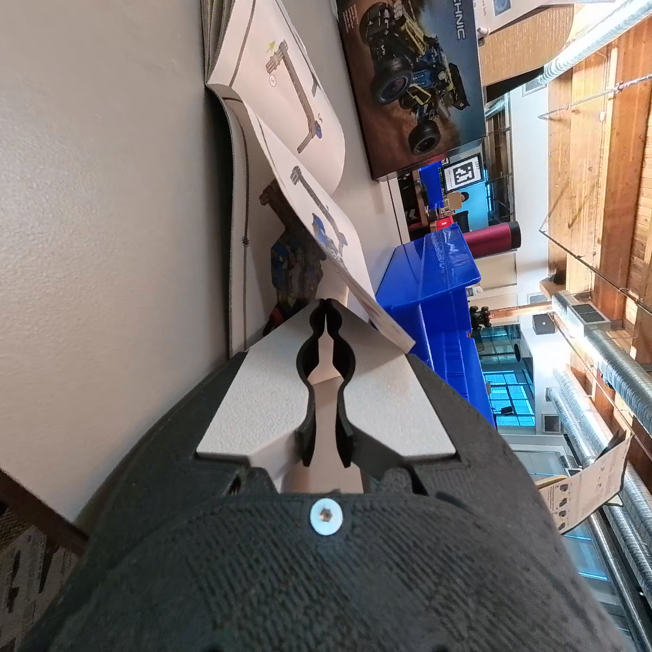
pixel column 83, row 474/the open instruction booklet at column 282, row 106 closer to camera = Pixel column 83, row 474
d(the open instruction booklet at column 282, row 106, pixel column 622, row 145) = 6221 mm
d_depth(pixel column 615, row 342, pixel column 293, row 472) = 3900 mm
